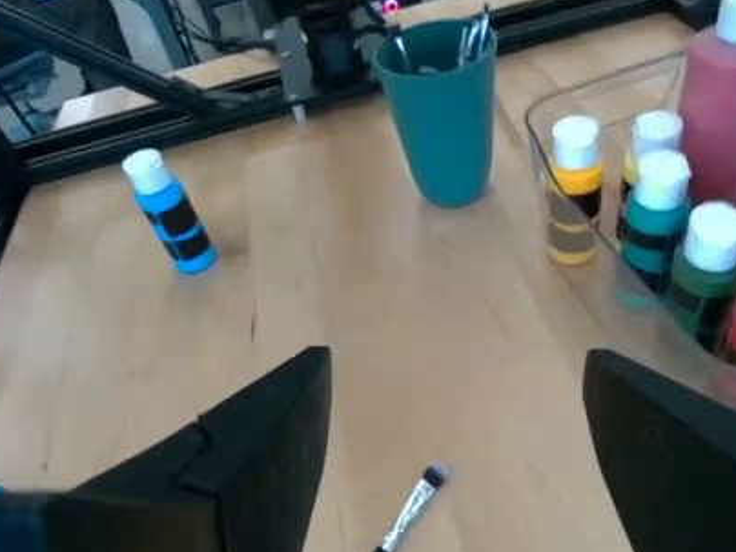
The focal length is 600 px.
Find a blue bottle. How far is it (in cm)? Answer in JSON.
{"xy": [163, 201], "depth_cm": 42.3}
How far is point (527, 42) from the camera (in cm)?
63.7
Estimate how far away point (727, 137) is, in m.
0.333
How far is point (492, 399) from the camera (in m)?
0.351
